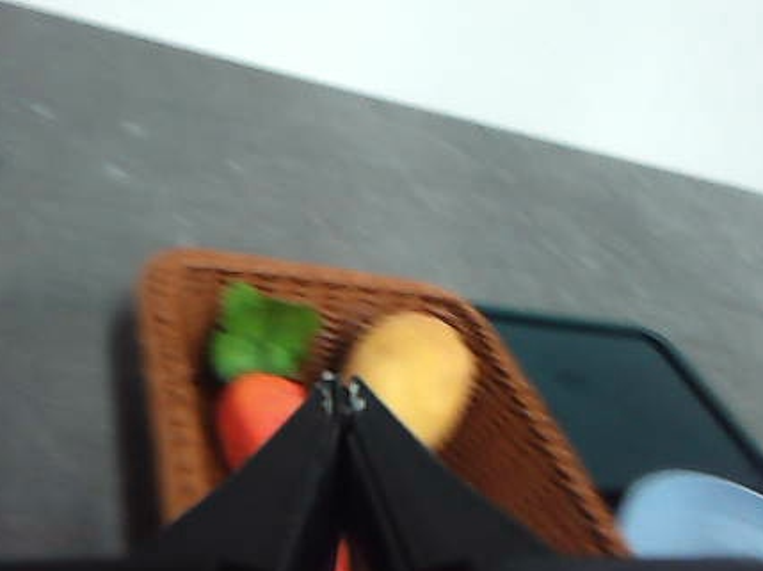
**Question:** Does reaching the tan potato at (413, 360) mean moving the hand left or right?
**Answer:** From the hand's current position, the tan potato at (413, 360) is to the right.

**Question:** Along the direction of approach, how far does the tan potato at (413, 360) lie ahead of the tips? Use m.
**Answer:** Depth-wise, along the approach, the tan potato at (413, 360) lies in front of the fingers by 0.215 m.

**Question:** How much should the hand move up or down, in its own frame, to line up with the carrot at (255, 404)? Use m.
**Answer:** The up/down move of the end effector in its own frame that lines it up with the carrot at (255, 404) is 0.112 m down.

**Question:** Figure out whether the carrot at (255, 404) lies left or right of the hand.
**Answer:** With respect to the fingers, the carrot at (255, 404) is located on the left.

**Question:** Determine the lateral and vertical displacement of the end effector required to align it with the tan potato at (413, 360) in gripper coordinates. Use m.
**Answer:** The alignment correction needed for the tan potato at (413, 360) in the gripper frame is 0.033 m to the right and 0.110 m down.

